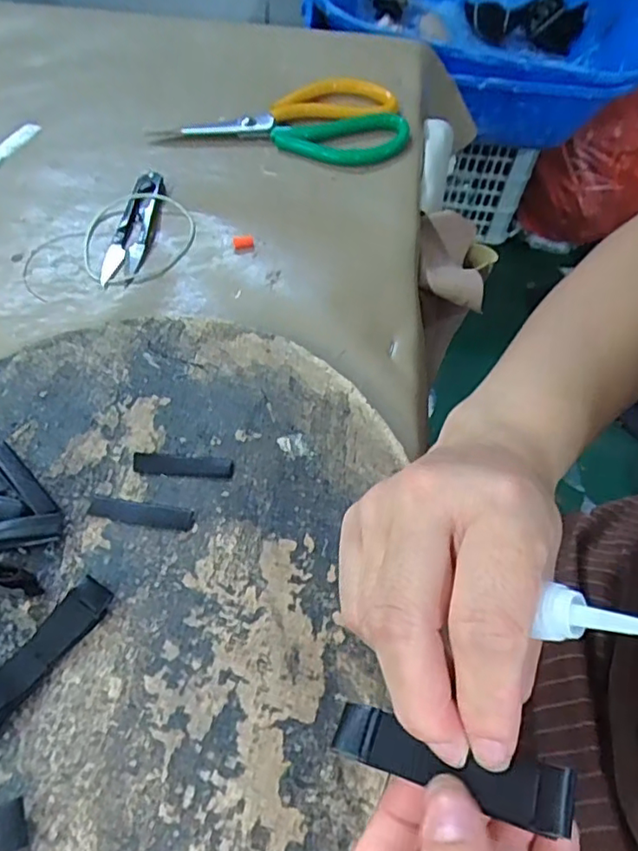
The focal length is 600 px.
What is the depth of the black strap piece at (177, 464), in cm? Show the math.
Edges: (132, 462), (234, 469)
Physical size ≈ 4.9 cm
Size in pixels = √((234 − 132)² + (469 − 462)²) = 102 px
Depth = focal length × physical size / size in pixels = 600 × 4.9 / 102 = 28.8 cm
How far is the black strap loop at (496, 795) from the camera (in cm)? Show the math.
Edges: (334, 734), (574, 810)
Physical size ≈ 7.1 cm
Size in pixels = √((574 − 334)² + (810 − 734)²) = 252 px
Depth = focal length × physical size / size in pixels = 600 × 7.1 / 252 = 16.9 cm
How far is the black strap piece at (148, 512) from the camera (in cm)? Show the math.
Edges: (89, 506), (194, 522)
Physical size ≈ 4.9 cm
Size in pixels = √((194 − 89)² + (522 − 506)²) = 106 px
Depth = focal length × physical size / size in pixels = 600 × 4.9 / 106 = 27.7 cm
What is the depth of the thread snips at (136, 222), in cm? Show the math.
Edges: (154, 172), (106, 288)
Physical size ≈ 8.2 cm
Size in pixels = √((154 − 106)² + (288 − 172)²) = 126 px
Depth = focal length × physical size / size in pixels = 600 × 8.2 / 126 = 39.0 cm
